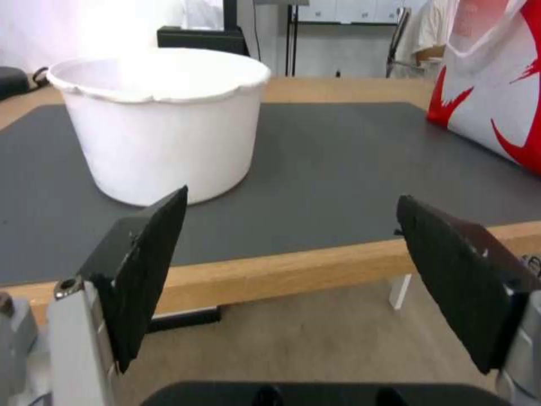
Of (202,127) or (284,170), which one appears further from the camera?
(284,170)

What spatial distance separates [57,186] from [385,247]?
1.155 ft

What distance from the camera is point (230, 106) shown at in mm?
254

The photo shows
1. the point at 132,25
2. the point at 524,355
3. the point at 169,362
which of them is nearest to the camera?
the point at 524,355

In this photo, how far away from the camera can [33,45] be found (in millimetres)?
667

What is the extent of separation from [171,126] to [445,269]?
207 millimetres

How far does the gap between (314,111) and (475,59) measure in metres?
0.28

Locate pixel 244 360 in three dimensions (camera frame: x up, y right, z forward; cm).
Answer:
(-47.9, -10.7, 113.7)

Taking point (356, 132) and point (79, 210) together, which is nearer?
point (79, 210)

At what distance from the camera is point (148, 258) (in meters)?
0.09

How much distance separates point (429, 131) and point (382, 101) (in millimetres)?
172

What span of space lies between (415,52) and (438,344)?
59.66 inches

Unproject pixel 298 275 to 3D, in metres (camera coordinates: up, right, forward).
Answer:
(-0.045, 0.024, 0.237)

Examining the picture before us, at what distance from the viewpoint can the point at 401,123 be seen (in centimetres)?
55.3

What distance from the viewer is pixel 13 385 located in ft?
0.22

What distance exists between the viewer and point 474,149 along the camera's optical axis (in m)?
0.46

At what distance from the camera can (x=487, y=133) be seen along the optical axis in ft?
1.40

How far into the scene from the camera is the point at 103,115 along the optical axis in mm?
224

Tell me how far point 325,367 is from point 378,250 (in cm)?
99.4

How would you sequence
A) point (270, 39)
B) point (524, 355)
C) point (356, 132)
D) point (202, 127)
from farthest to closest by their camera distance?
point (270, 39) > point (356, 132) > point (202, 127) > point (524, 355)

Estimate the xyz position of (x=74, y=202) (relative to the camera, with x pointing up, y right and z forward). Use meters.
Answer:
(0.003, -0.202, 0.281)

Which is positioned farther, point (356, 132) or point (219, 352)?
point (219, 352)

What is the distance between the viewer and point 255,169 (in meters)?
0.36
